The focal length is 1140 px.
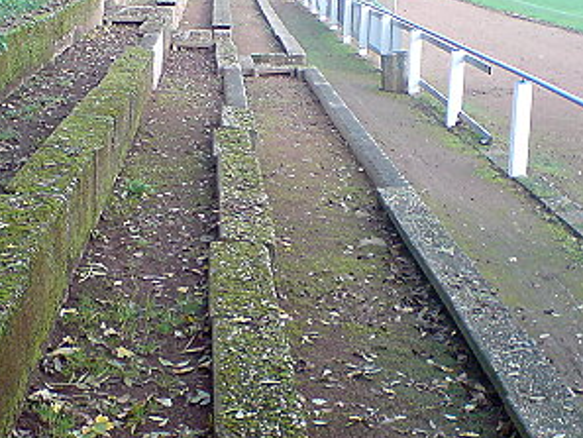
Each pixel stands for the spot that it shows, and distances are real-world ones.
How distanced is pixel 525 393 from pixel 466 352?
756 mm

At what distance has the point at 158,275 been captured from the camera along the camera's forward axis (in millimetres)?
6359

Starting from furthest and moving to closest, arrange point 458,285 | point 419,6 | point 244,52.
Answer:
point 419,6 → point 244,52 → point 458,285

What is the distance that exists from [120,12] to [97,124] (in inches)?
475

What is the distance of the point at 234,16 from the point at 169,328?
20.5 meters

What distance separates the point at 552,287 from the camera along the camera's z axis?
6893 mm

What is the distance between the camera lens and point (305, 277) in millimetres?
6726

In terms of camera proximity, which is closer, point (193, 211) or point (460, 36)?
point (193, 211)

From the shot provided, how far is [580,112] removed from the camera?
13.6m

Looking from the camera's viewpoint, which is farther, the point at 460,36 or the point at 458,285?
the point at 460,36

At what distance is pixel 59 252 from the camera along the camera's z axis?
549cm

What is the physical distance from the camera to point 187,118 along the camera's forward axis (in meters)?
11.5

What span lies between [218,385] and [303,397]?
569 mm

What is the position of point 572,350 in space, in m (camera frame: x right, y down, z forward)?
(1.42, 0.67, 5.81)

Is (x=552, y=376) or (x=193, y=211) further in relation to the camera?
(x=193, y=211)

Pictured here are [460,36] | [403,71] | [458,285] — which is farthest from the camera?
[460,36]

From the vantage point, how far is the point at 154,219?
24.8 ft

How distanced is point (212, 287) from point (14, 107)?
468cm

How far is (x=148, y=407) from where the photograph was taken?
4628 millimetres

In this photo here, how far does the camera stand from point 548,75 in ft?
55.8

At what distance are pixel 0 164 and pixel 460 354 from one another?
11.8ft

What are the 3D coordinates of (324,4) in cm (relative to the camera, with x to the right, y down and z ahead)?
(73, -469, 2513)

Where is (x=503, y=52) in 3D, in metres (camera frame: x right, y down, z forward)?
(3.72, -2.93, 20.24)
